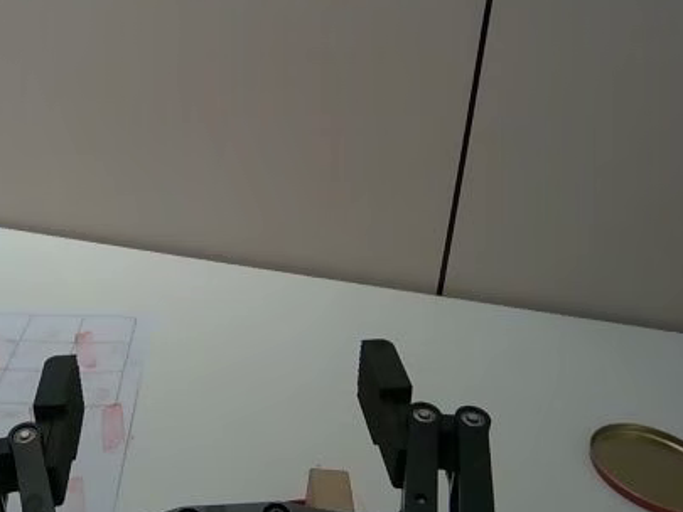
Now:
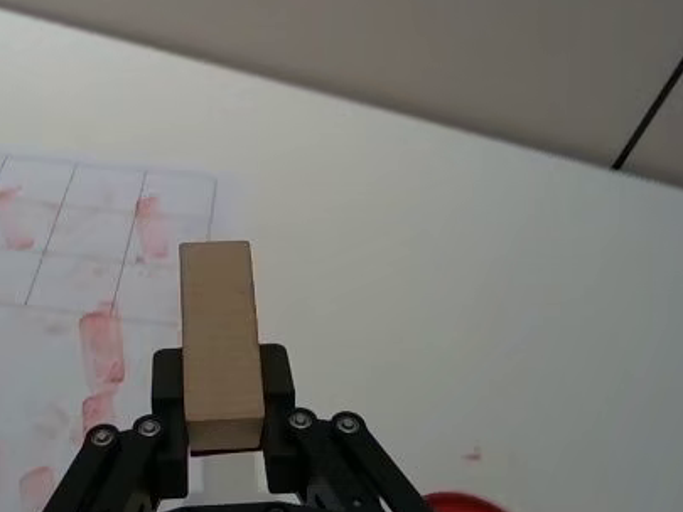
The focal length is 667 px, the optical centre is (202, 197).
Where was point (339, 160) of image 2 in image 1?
[223, 302]
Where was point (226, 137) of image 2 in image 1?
[141, 293]
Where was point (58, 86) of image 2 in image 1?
[19, 270]
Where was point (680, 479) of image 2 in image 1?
hidden
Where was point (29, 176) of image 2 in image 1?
out of view
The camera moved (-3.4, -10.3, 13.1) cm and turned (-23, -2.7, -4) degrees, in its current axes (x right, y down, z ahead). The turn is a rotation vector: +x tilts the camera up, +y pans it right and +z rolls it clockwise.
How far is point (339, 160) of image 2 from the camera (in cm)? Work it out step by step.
Same point in image 1: (223, 302)
Lens distortion: small
Corrected for the turn = (223, 302) rotated by (23, 2.7, 4) degrees = (258, 33)
Shift in y = 33 - 160 = -127 px
Pixels from centre = 33 - 197 = -164 px
Depth = (focal length · move down - pixels from centre · move ahead) / shift = (667 · (-10.3) - (-164) · 13.1) / (-127) = (-6870.1 - (-2148.4)) / (-127) = -4721.7 / (-127) = 37.2 cm
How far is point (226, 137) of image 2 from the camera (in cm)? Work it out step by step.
Same point in image 1: (141, 293)
Lens distortion: small
Corrected for the turn = (141, 293) rotated by (23, 2.7, 4) degrees = (175, 17)
Shift in y = 17 - 137 = -120 px
Pixels from centre = 17 - 197 = -180 px
Depth = (focal length · move down - pixels from centre · move ahead) / shift = (667 · (-10.3) - (-180) · 13.1) / (-120) = (-6870.1 - (-2358)) / (-120) = -4512.1 / (-120) = 37.6 cm
